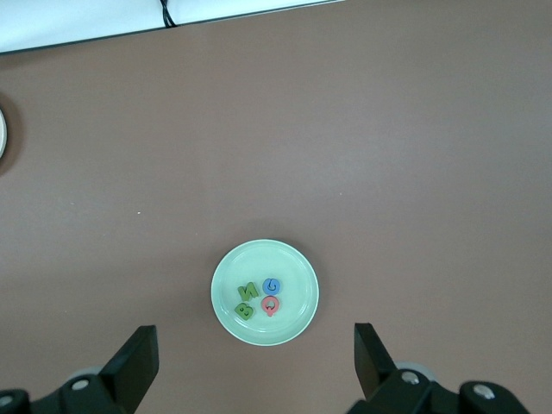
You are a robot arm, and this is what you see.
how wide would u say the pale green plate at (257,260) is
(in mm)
About 197 millimeters, judging by the image.
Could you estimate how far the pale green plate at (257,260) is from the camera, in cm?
Looks like 63.0 centimeters.
